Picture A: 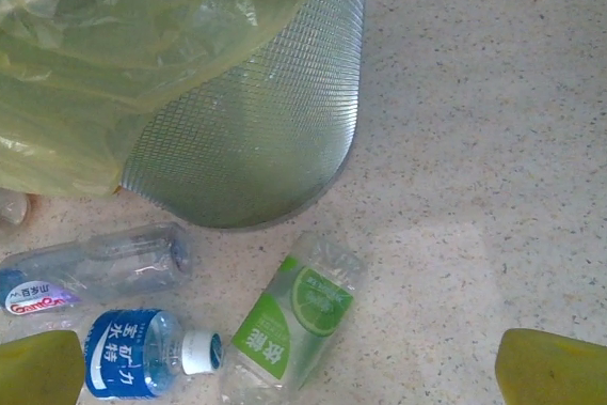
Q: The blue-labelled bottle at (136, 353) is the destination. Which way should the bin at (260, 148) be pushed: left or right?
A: Left
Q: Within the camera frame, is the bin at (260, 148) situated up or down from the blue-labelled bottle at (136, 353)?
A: Up
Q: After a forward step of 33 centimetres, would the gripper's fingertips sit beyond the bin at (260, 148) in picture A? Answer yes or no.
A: Yes
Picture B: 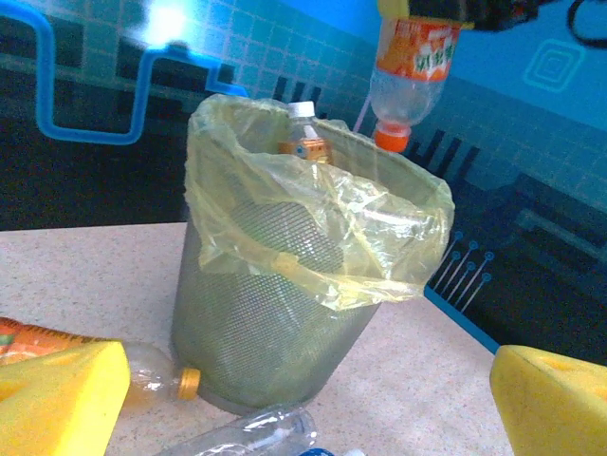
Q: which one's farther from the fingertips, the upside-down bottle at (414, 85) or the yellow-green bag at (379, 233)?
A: The upside-down bottle
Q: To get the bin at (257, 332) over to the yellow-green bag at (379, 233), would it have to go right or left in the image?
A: Right
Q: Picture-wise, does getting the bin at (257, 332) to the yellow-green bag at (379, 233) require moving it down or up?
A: Up
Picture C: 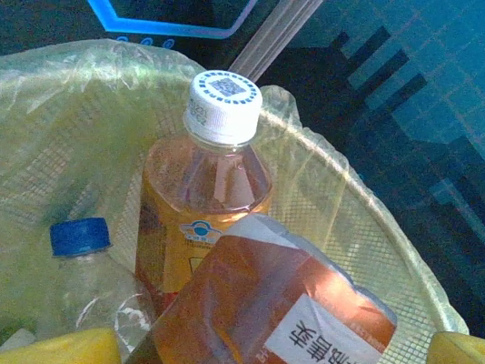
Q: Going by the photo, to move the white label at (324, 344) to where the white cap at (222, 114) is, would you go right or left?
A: Left
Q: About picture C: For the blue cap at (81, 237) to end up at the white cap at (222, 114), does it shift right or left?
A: Right
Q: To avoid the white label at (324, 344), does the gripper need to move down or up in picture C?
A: Down
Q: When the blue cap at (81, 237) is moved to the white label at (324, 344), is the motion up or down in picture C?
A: Down
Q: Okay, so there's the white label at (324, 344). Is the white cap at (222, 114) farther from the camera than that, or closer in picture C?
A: Farther
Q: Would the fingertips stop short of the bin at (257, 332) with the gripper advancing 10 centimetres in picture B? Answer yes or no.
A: Yes
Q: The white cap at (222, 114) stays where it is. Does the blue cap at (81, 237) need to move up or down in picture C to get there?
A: Up
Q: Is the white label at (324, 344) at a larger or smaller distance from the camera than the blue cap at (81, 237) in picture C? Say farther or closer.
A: Closer
